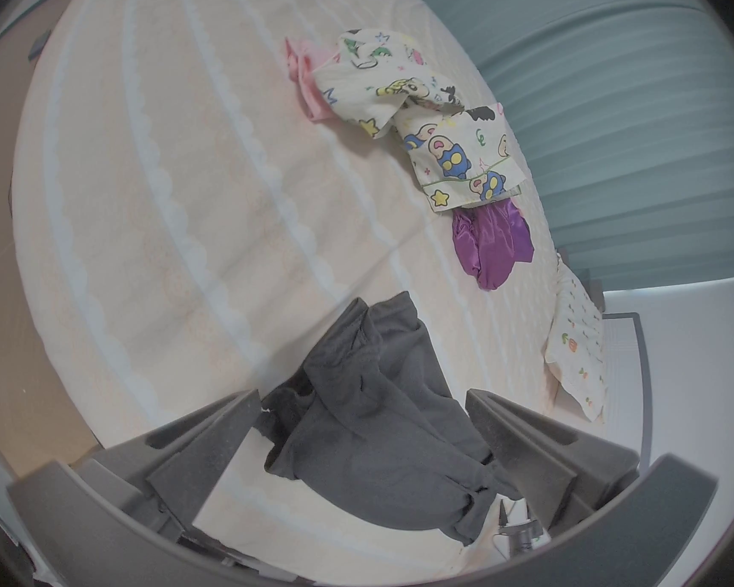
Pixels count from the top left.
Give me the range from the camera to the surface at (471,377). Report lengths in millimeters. About 304mm
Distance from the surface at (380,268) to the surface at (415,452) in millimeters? About 190mm
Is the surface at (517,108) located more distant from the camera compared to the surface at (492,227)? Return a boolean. True
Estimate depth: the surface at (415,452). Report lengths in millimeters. About 195mm
